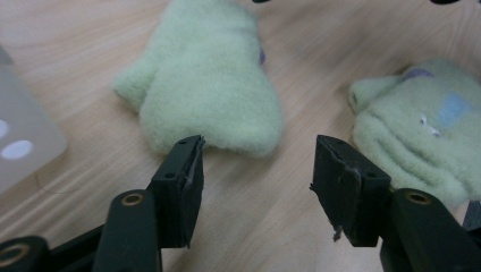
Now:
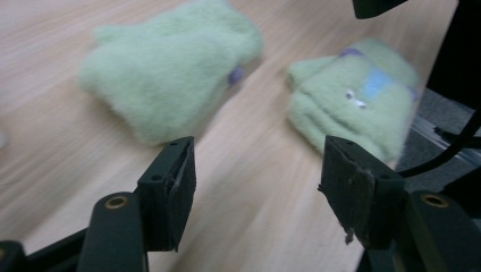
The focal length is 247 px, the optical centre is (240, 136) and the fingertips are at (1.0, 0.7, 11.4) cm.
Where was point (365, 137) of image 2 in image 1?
[445, 171]
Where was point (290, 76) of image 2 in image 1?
[354, 96]
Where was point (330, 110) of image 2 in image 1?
[404, 137]
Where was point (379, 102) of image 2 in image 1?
[458, 131]
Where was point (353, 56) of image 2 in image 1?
[425, 77]
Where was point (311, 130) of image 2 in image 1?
[380, 157]
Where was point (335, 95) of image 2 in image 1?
[409, 121]
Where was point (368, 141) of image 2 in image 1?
[448, 175]
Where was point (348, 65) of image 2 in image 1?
[422, 87]
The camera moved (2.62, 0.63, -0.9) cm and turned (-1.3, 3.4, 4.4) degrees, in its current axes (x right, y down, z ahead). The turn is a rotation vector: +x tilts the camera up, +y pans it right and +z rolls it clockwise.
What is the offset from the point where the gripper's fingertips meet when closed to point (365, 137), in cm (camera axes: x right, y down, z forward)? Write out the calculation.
In image 1: (445, 171)
Lens distortion: small
Without the rotation = (445, 171) rotated by (1.3, -3.4, -4.4) degrees = (423, 149)
Shift in x = 423 - 365 = 58 px
Pixels from centre = 423 - 240 = 183 px
Depth = (focal length · move right - pixels from centre · move ahead) / shift = (247 · 2.62 - 183 · (-0.9)) / 58 = (647.14 - (-164.7)) / 58 = 811.84 / 58 = 14.0 cm
Right of the camera = (x - centre x) · depth / focal length = (365 - 240) · 14.0 / 247 = 7.1 cm
Down from the camera = (y - centre y) · depth / focal length = (137 - 136) · 14.0 / 247 = 0.1 cm
From the fingertips = (right, down, depth) - fingertips = (7.1, 0.1, 14.0) - (1.0, 0.7, 11.4) = (6.1, -0.6, 2.6) cm
Would the fingertips close on that exact spot? no
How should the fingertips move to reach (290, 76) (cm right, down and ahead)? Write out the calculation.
In image 1: (354, 96)
Lens distortion: small
Without the rotation = (354, 96) rotated by (1.3, -3.4, -4.4) degrees = (334, 83)
Shift in x = 334 - 290 = 44 px
Pixels from centre = 334 - 240 = 94 px
Depth = (focal length · move right - pixels from centre · move ahead) / shift = (247 · 2.62 - 94 · (-0.9)) / 44 = (647.14 - (-84.6)) / 44 = 731.74 / 44 = 16.6 cm
Right of the camera = (x - centre x) · depth / focal length = (290 - 240) · 16.6 / 247 = 3.4 cm
Down from the camera = (y - centre y) · depth / focal length = (76 - 136) · 16.6 / 247 = -4.0 cm
From the fingertips = (right, down, depth) - fingertips = (3.4, -4.0, 16.6) - (1.0, 0.7, 11.4) = (2.4, -4.7, 5.2) cm
Would the fingertips close on that exact spot? no
